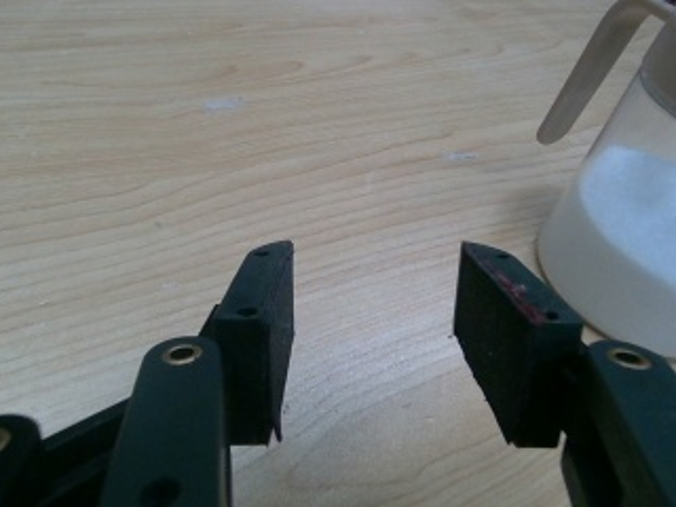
Operator: Is it the case that pixel (493, 134) is closer to the camera than pixel (613, 248)?
A) Yes
B) No
Robot: B)
Operator: The jar at (672, 199) — depth?
A) 14 cm
B) 2 cm
C) 7 cm
D) 3 cm
Robot: A)
Operator: how far is the jar at (672, 199) from pixel (336, 208) in real life
A) 12 cm
B) 44 cm
C) 23 cm
Robot: A)
Operator: Pixel (336, 208) and pixel (231, 94): which of them is farther from the lens?
A) pixel (336, 208)
B) pixel (231, 94)
Robot: B)
Operator: What distance is pixel (121, 39) from the camera at?
A) 27 cm
B) 53 cm
Robot: A)
Operator: is pixel (53, 205) nearer to camera compared to pixel (273, 465)
A) No
B) Yes
Robot: A)
